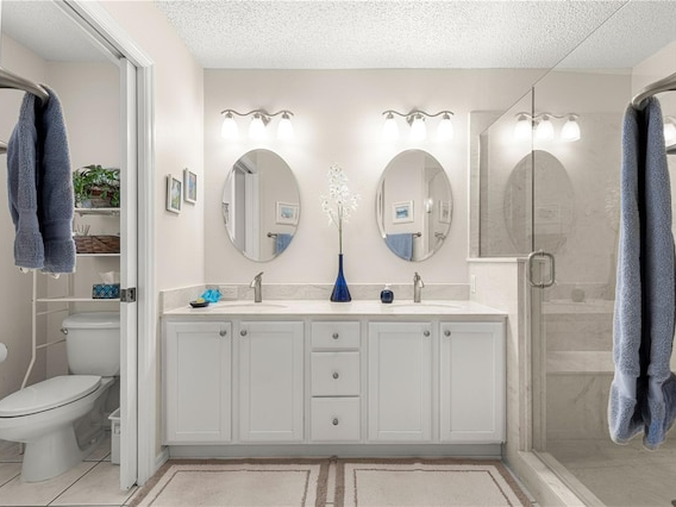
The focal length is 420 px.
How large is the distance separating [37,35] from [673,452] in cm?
350

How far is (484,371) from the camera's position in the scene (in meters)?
2.23

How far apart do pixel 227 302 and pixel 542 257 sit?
1.92m

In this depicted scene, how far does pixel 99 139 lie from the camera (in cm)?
276

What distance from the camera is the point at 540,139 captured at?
197 cm

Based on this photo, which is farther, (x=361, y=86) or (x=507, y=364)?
(x=361, y=86)

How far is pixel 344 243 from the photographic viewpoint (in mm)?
2902

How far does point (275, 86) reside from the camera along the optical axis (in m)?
2.90

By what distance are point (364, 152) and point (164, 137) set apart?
1.28 metres

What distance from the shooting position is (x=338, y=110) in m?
2.89

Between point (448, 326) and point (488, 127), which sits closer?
point (448, 326)

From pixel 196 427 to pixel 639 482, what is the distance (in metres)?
1.97

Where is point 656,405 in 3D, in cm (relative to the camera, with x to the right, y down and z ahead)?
(60, 28, 77)

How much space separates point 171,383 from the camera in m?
2.25

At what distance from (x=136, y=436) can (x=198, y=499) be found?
0.44 m

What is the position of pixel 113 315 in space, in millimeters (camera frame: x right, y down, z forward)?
(-1352, 377, 2556)

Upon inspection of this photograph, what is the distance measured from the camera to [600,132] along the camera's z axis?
1.50 metres

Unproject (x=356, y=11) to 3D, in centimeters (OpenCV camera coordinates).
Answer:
(10, -130, 225)

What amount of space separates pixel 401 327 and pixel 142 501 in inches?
57.8

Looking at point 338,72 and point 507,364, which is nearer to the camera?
point 507,364

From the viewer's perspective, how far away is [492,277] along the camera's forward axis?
2.45 meters
